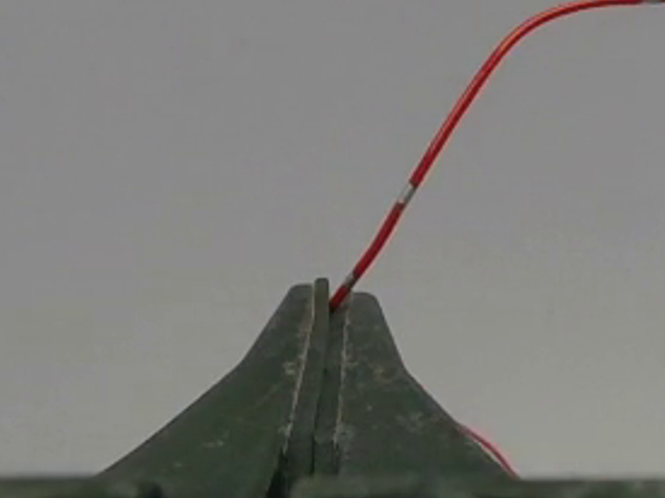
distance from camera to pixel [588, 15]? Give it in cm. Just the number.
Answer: 48.7
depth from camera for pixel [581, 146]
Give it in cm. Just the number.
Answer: 52.9
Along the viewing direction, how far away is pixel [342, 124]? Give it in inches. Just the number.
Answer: 17.7
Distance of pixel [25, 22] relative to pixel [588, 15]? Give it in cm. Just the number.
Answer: 28.3
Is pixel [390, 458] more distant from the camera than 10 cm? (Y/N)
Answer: N
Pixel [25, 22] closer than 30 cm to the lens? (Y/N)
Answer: N
